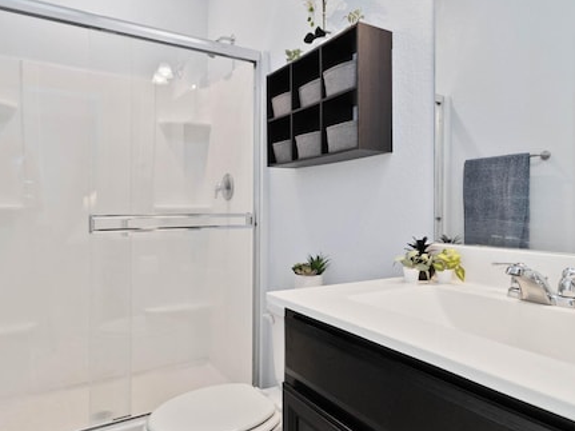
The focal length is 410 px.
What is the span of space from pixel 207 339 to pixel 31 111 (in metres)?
1.36

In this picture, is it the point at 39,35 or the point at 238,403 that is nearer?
the point at 238,403

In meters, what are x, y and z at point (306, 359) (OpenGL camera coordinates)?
(0.04, -0.33, -0.94)

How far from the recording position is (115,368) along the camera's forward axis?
6.05ft

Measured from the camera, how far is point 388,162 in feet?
4.67

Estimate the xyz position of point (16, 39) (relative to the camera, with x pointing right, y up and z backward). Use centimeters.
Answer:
(-116, 75, -172)

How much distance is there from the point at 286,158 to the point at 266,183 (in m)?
0.46

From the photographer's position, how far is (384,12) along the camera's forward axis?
1.44 metres

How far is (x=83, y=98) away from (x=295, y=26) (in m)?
1.03

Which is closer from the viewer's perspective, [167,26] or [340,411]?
[340,411]

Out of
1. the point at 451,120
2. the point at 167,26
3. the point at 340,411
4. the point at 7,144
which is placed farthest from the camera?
the point at 167,26

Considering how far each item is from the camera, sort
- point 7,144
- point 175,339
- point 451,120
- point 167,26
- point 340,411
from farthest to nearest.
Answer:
point 167,26 → point 175,339 → point 7,144 → point 451,120 → point 340,411

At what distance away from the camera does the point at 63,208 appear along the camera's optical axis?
1.81 m

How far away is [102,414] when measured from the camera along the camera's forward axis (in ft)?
5.73

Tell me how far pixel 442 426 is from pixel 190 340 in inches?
65.4

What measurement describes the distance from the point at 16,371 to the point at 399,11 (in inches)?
84.5

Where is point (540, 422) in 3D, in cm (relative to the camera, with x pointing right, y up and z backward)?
(31, -25, -50)

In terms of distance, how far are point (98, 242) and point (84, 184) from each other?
266mm

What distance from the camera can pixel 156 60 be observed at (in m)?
1.93

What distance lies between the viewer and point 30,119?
177 cm

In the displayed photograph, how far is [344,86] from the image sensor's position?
53.6 inches

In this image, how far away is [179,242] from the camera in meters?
2.00

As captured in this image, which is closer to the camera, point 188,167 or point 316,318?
point 316,318
